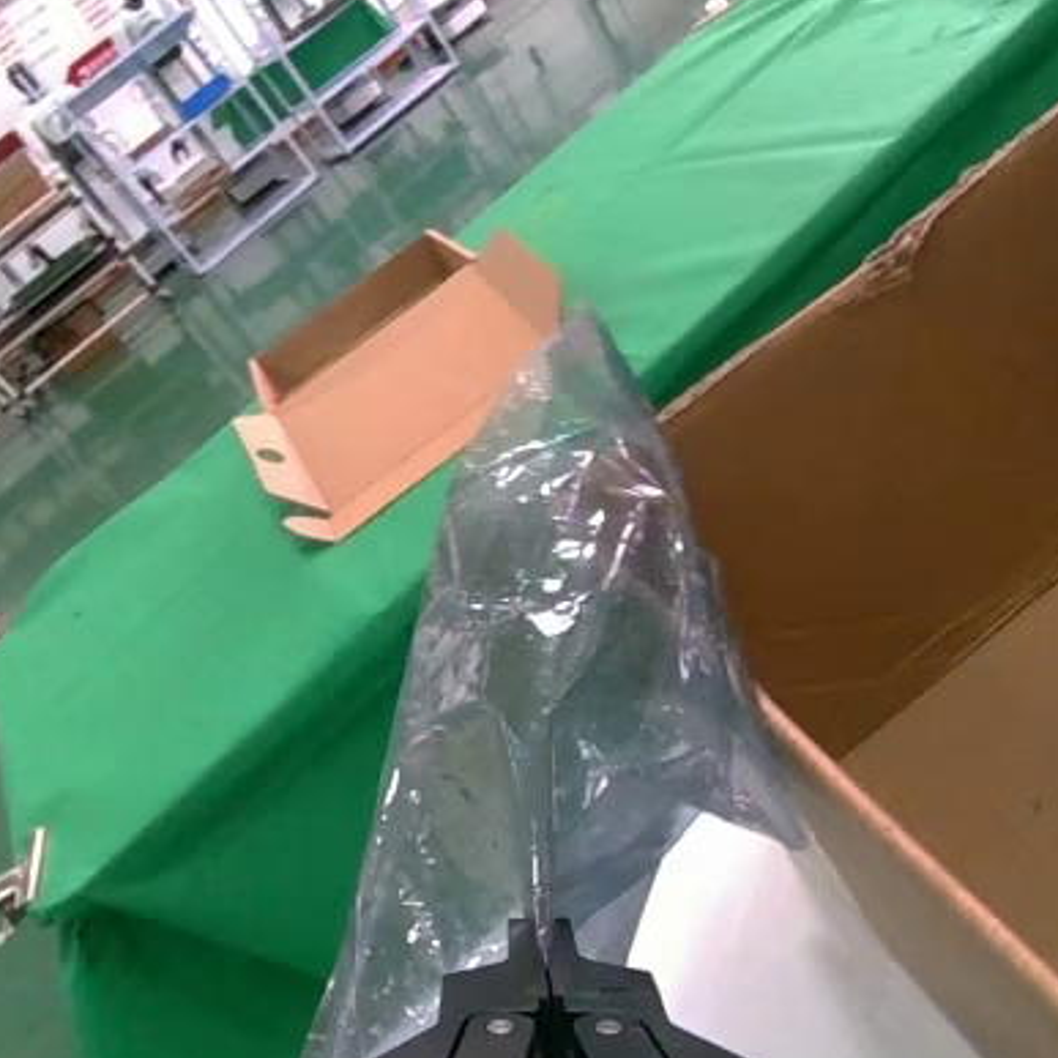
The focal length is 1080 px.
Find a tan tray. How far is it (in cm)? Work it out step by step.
Pixel: (397, 378)
Edges: (259, 477), (546, 268)
Size in the image = sqrt((546 - 259)^2 + (477 - 268)^2) = 355 px
Actual size: about 29.4 cm
Distance from the camera = focal length * actual size / size in the image = 1080 * 29.4 / 355 = 89.4 cm
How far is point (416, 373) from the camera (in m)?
0.94
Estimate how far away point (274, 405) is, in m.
1.04
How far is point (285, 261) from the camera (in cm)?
601.0
